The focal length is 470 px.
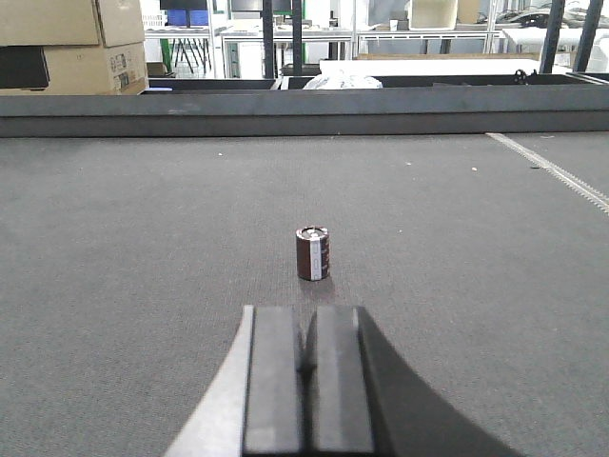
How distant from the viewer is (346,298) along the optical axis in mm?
392

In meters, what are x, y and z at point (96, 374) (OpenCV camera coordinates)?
(-0.136, 0.106, 0.313)

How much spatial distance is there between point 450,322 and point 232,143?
57.2cm

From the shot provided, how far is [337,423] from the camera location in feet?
0.255

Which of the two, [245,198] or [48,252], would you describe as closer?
[48,252]

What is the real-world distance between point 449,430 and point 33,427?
283 millimetres

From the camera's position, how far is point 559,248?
47.2 cm

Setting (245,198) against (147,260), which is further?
(245,198)

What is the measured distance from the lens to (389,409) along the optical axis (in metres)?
0.076

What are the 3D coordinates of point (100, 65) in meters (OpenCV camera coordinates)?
(-0.373, -0.276, 0.871)

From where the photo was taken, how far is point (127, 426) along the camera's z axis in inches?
10.78

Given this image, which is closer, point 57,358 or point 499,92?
point 57,358

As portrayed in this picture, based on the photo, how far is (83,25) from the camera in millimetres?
831

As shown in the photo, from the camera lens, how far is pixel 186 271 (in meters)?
0.435

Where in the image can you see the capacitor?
(313, 253)

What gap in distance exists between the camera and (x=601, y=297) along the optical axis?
1.289ft

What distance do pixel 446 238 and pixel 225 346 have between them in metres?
0.263

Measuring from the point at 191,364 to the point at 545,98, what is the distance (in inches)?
31.43
